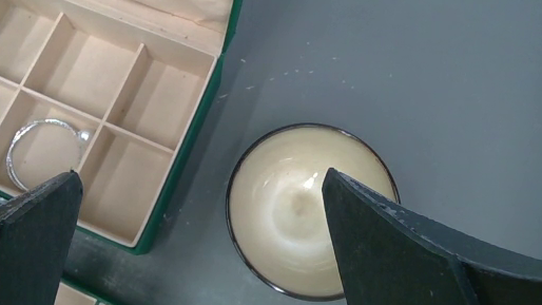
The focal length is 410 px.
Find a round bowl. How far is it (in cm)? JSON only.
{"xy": [276, 220], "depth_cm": 35.2}
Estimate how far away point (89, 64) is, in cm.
39.7
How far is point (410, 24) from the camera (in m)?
0.425
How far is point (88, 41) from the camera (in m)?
0.403
